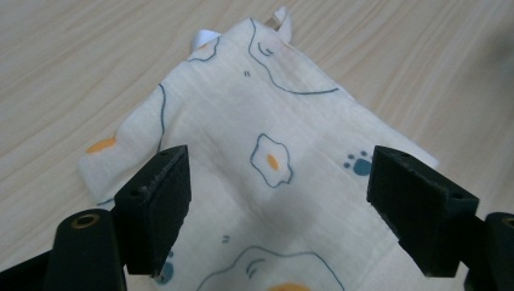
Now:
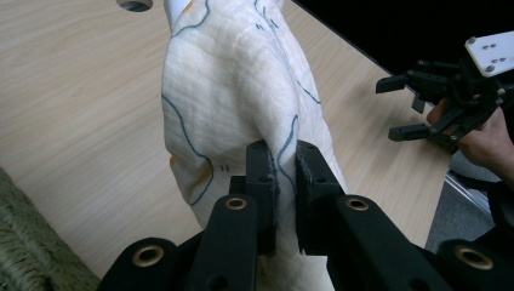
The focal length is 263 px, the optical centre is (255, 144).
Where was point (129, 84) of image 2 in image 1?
[24, 91]
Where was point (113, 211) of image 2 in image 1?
out of view
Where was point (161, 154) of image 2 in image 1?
hidden
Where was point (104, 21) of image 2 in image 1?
out of view
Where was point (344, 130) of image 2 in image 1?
[469, 137]
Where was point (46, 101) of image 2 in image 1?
out of view
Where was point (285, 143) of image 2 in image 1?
moved
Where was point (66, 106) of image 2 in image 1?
out of view
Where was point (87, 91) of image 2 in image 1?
out of view
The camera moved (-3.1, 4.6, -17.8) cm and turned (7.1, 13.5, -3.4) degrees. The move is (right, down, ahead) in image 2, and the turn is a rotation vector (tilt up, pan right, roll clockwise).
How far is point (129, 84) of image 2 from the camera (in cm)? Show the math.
In image 1: (24, 91)
Lens distortion: small
Without the rotation = (24, 91) rotated by (-7.1, -13.5, 3.4) degrees = (-105, 95)
Shift in x = -105 − 129 = -234 px
Pixels from centre = -105 − 255 = -360 px
Depth = (focal length × move right − pixels from centre × move ahead) / shift = (263 × (-3.1) − (-360) × (-17.8)) / (-234) = (-815.3 − 6408) / (-234) = -7223.3 / (-234) = 30.9 cm
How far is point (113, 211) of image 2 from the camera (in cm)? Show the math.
In image 1: out of view, so can't triangulate
Estimated depth ≈ 23.9 cm
